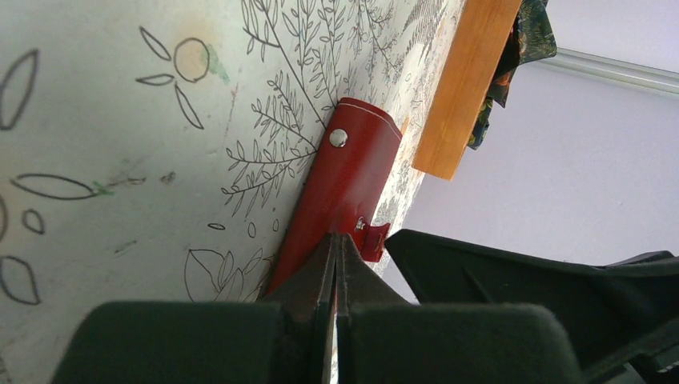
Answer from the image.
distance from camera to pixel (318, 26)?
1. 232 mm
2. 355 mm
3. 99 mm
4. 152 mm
3.
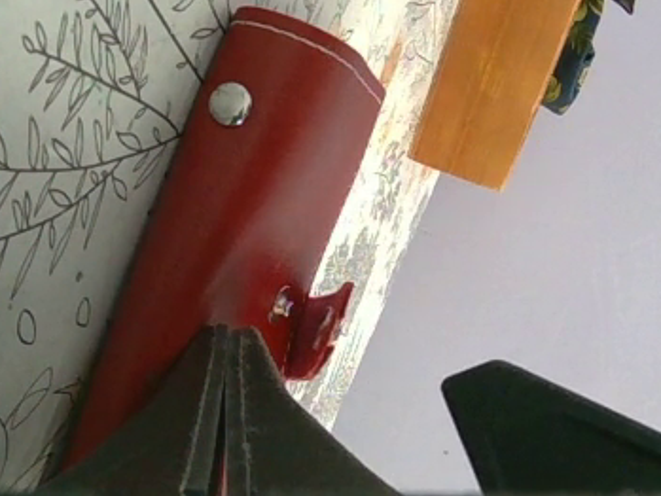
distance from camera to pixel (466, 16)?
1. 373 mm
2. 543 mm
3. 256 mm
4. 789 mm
1.
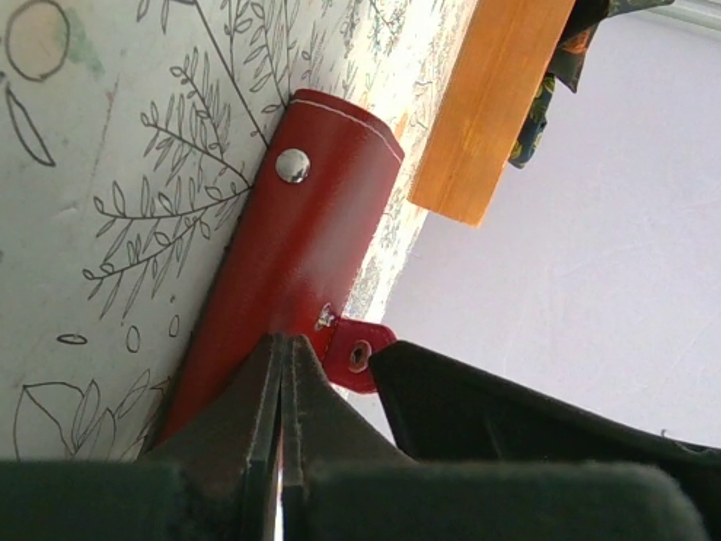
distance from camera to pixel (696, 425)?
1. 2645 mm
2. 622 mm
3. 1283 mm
2.
